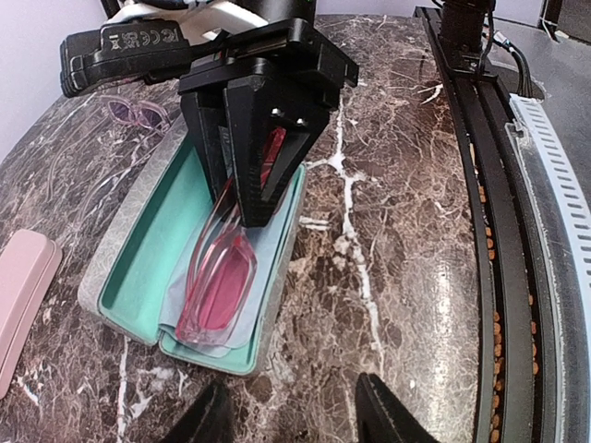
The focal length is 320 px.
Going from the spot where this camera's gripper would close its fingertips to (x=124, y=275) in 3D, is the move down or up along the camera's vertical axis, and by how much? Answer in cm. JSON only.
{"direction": "up", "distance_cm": 2.8}

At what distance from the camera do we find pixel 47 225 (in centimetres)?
28.1

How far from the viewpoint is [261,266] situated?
0.193m

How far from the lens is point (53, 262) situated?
9.23 inches

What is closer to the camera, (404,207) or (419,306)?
(419,306)

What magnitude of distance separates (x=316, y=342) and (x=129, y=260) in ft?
0.379

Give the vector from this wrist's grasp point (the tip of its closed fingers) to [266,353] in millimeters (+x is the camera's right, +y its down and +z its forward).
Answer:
(-15, 24, 87)

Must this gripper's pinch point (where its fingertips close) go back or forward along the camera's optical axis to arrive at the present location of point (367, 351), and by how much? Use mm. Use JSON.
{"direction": "forward", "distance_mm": 80}

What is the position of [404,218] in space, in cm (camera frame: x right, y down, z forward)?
(8.6, -0.3, 22.3)

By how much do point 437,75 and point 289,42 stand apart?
0.298m

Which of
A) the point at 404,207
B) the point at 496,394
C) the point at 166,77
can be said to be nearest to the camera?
the point at 166,77

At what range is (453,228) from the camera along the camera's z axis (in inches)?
8.30

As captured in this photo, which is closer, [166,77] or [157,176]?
[166,77]

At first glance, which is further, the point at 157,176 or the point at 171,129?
the point at 171,129

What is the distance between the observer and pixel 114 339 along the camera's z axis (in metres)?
0.197

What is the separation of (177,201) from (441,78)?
33.3 cm

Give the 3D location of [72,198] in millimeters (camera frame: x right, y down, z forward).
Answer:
(-241, -27, 299)

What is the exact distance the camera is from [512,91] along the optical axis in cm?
30.4

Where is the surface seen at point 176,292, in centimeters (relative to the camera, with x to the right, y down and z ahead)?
(-6.6, 4.1, 17.9)

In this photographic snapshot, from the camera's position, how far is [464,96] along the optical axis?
0.991 ft

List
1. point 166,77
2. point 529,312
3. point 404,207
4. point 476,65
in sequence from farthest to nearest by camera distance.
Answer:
point 476,65, point 404,207, point 529,312, point 166,77

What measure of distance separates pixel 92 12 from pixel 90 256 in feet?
2.334

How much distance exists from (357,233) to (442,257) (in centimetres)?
6.3

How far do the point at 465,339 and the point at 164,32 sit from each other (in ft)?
0.741

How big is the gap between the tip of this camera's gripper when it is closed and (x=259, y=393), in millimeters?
89

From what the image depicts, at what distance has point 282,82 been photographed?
0.143 m

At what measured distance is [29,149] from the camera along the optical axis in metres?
0.403
